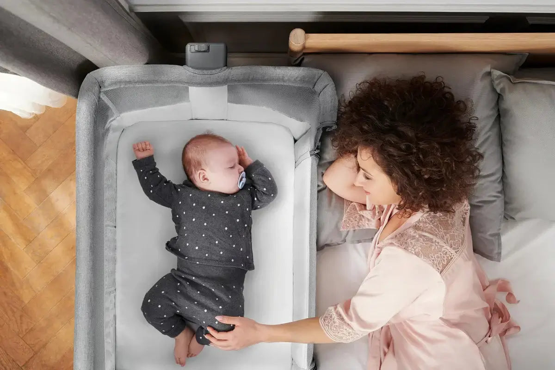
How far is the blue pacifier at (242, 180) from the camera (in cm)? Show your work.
Edge pixels: (244, 171), (239, 189)
Physical span: about 6.0 cm
Span in pixels = sqrt((244 - 239)^2 + (189 - 171)^2) = 19 px
Focal length: about 370 px
Distance = focal length * physical span / span in pixels = 370 * 6.0 / 19 = 116.8 cm
